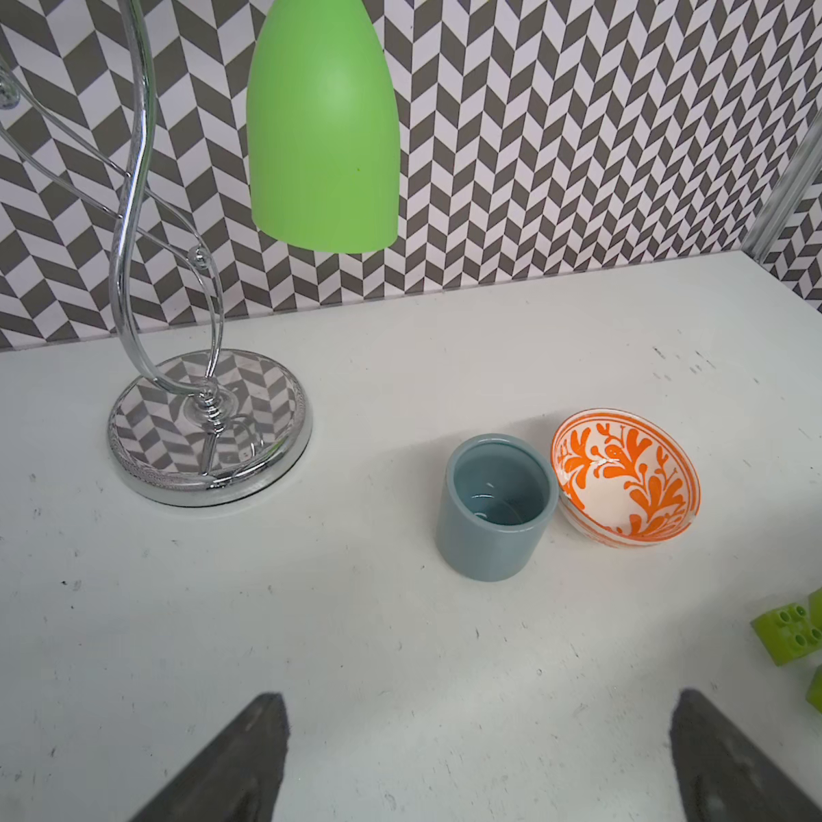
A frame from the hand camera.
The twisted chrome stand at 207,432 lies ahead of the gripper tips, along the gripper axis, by 26 cm.
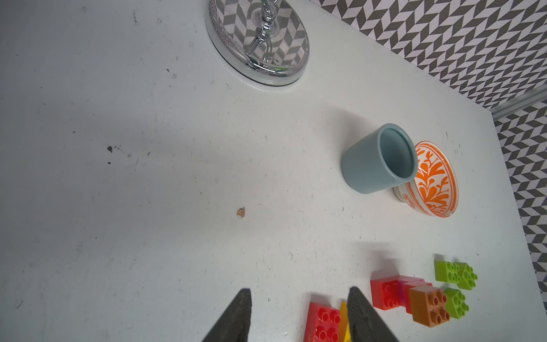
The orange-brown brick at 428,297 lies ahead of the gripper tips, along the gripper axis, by 7 cm.
